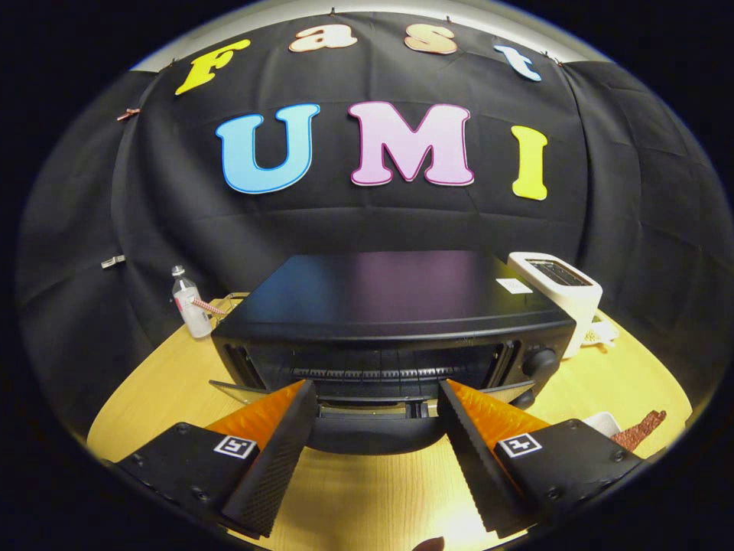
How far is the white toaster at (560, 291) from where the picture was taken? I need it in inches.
11.1
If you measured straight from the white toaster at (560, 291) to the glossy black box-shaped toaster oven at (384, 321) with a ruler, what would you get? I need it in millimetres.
281
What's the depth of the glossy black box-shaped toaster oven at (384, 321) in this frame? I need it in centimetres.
19.3
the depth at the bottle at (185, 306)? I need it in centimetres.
42.2
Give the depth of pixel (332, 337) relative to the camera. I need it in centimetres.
17.8
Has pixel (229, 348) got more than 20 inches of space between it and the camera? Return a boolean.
false
